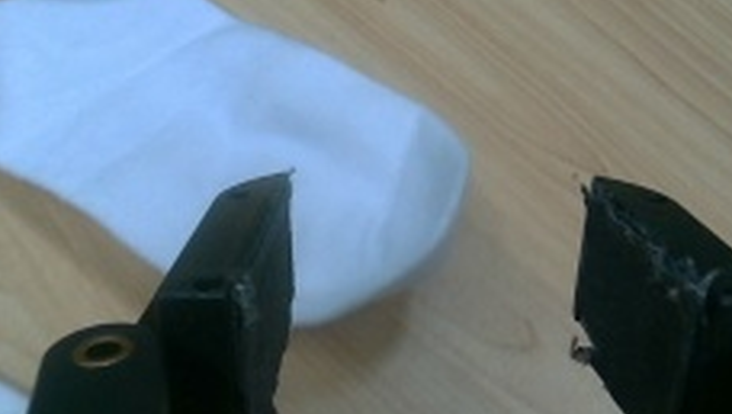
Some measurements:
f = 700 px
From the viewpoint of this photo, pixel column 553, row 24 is 26 cm away.
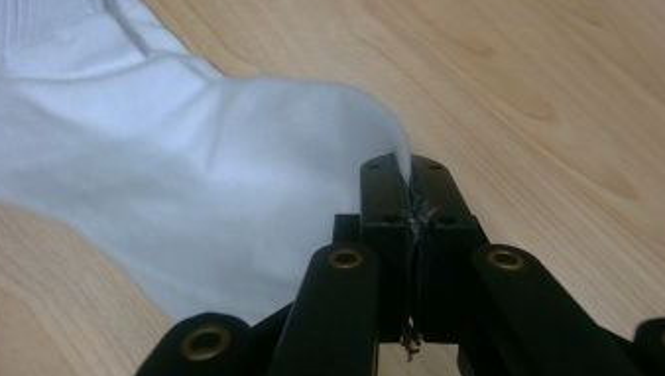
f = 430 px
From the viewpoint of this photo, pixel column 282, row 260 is 17 cm away.
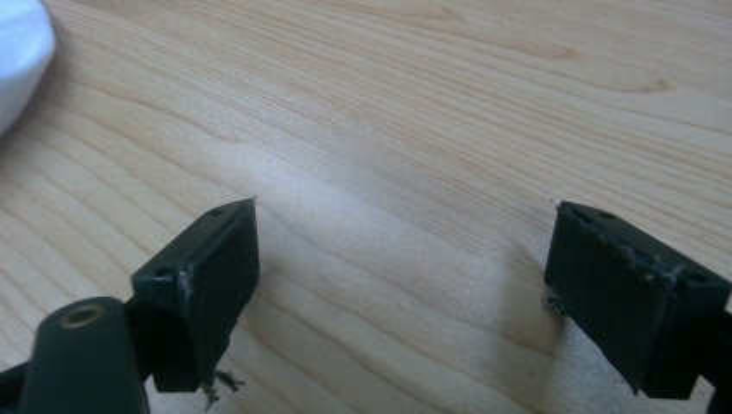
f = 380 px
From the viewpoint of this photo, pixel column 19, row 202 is 11 cm away.
